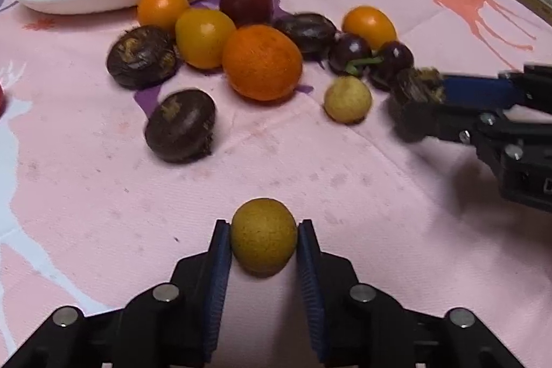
Q1. Treating the picture as a map oriented with north at the top, which is further south: the small orange fruit at (262, 63) or the yellow-green fruit at (262, 223)?
A1. the yellow-green fruit

Q2. Towing the yellow-green fruit at (262, 223) and the small orange fruit at (262, 63) away from the lens together, is the yellow-green fruit at (262, 223) the trailing one?
A2. yes

